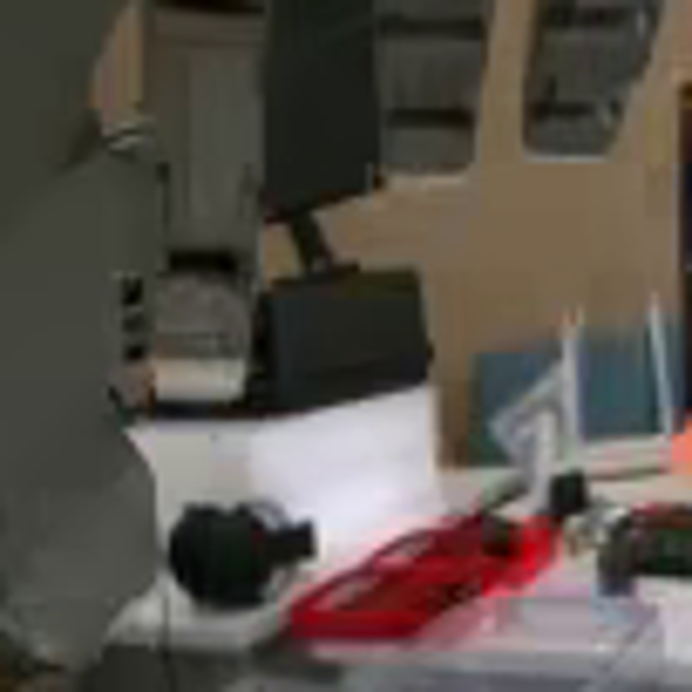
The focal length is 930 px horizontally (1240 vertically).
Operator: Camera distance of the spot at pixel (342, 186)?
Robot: 1381 mm from the camera.
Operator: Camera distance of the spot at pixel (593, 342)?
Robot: 2726 mm from the camera.
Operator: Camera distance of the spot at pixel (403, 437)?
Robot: 1453 mm from the camera.
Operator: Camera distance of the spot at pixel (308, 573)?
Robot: 1171 mm from the camera.
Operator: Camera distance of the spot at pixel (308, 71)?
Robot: 1434 mm from the camera.
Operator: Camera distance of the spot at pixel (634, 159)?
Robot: 2932 mm from the camera.
